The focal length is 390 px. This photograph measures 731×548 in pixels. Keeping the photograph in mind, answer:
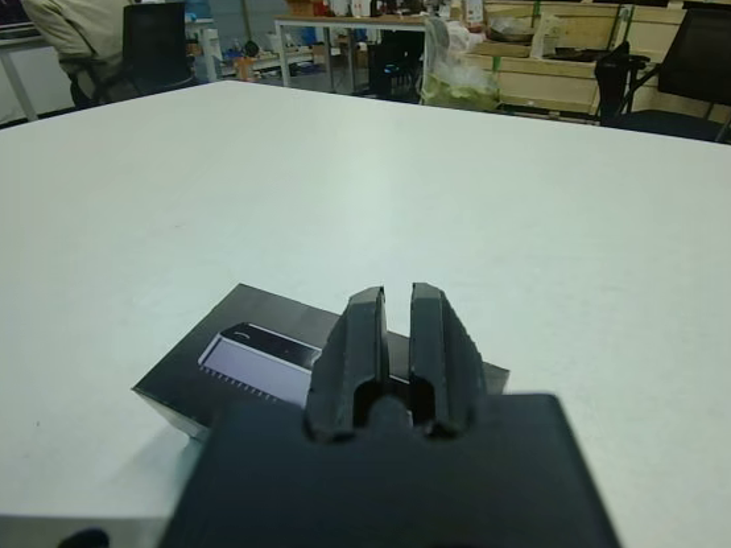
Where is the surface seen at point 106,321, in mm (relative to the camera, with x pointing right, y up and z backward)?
(-134, -25, -213)

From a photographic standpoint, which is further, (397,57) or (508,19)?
(397,57)

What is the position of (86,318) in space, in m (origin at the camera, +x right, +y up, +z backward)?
(-0.146, -0.024, -0.216)

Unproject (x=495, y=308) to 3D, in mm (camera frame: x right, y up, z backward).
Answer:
(72, -19, -210)

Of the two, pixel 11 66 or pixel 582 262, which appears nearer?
pixel 582 262

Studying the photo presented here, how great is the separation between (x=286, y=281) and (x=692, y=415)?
210mm

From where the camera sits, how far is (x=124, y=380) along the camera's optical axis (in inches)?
6.97

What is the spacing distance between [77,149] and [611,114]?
2.201m

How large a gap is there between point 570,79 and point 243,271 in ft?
8.344

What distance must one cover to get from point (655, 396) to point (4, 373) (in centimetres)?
29.0

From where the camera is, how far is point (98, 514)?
12.7cm

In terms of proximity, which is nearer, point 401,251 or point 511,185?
point 401,251

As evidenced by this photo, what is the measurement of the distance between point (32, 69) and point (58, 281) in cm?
386.3

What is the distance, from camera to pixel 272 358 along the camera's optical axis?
5.14 inches

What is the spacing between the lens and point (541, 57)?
92.18 inches

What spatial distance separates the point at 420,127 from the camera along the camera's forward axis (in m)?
0.522

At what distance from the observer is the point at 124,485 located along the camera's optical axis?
13.6 cm

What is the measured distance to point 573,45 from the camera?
7.950 feet

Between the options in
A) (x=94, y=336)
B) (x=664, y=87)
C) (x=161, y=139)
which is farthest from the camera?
(x=664, y=87)

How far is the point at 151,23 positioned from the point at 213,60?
175.7cm

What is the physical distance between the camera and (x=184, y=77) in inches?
81.83

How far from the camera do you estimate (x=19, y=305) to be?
0.228 metres

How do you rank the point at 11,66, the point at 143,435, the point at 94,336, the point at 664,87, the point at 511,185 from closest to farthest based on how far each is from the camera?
the point at 143,435, the point at 94,336, the point at 511,185, the point at 664,87, the point at 11,66
